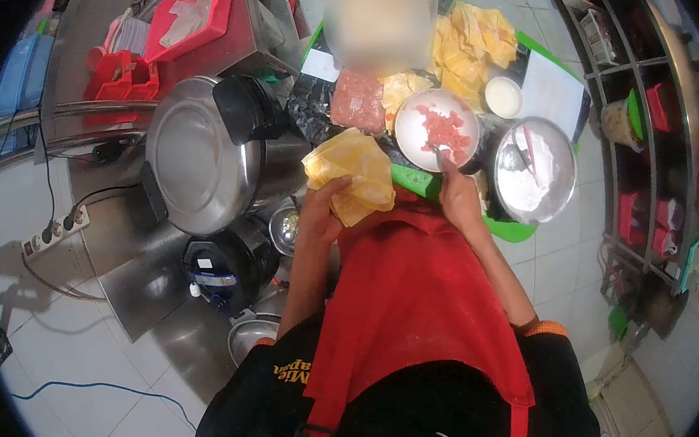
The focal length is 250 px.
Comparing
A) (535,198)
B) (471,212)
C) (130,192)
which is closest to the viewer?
(471,212)

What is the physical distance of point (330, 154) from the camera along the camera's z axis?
0.394 meters

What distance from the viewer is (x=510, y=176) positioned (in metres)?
0.488

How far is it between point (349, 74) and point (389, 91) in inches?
3.92

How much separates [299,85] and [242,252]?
483mm

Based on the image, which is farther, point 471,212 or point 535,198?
point 535,198

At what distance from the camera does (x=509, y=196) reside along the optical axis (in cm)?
47.9

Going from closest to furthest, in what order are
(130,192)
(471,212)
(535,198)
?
(471,212) → (535,198) → (130,192)

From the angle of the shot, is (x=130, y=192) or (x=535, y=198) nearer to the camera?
(x=535, y=198)

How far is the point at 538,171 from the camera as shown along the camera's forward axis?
46.2cm

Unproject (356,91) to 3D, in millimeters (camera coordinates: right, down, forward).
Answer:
(13, -274, 497)

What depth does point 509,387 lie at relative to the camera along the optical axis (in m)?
0.155

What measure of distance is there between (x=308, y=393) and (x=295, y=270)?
8.93 inches

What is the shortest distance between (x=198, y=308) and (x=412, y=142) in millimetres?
845

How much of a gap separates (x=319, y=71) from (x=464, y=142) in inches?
14.15

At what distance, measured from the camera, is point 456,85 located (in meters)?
0.463

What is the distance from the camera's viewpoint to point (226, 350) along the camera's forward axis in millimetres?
785

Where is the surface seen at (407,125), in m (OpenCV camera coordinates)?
(0.120, -0.193, 0.492)

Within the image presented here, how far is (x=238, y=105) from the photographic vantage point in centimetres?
40.3

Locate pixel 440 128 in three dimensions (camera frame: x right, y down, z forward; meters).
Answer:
(0.190, -0.190, 0.486)

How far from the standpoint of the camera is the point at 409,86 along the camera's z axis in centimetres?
47.1

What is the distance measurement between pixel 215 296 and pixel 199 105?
58.0 centimetres

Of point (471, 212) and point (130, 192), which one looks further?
point (130, 192)
